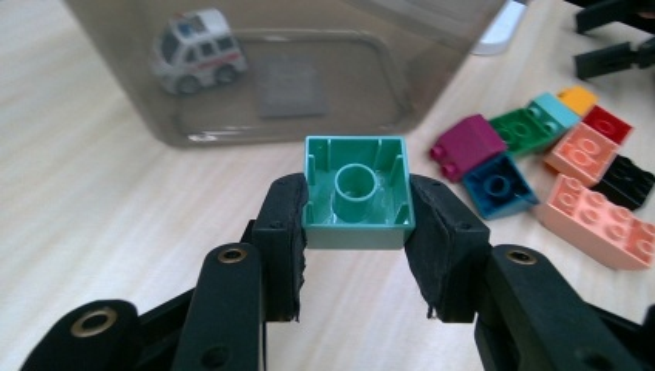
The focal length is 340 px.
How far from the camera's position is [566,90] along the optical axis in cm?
26.2

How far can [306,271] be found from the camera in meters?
0.190

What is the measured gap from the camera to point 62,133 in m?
0.221

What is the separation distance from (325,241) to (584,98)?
0.876ft

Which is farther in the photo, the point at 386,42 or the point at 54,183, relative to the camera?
the point at 54,183

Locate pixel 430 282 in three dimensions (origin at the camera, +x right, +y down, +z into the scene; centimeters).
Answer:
(2.5, 2.4, 8.2)

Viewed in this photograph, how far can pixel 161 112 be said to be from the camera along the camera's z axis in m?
0.190

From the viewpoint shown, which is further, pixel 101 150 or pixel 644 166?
pixel 644 166

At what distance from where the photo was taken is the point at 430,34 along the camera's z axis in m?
0.174

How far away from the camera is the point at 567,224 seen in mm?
211

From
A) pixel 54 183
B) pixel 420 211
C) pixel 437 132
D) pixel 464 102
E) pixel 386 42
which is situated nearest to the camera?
pixel 420 211

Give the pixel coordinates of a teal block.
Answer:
(356, 190)

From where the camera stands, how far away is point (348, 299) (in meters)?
0.185

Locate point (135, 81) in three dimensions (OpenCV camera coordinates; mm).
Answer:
(-96, -52, 167)

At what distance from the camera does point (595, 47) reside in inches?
13.96

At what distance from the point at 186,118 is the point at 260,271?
0.522ft

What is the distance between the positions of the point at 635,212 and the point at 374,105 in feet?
0.675

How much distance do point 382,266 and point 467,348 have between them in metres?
0.061

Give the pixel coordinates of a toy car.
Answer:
(200,51)
